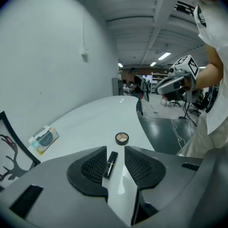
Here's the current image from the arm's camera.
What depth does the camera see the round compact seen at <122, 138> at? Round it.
From where the picture was taken, the round compact seen at <122, 138> is about 23 cm away.
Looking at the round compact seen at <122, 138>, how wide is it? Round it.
The real-world width of the round compact seen at <122, 138> is close to 4 cm.
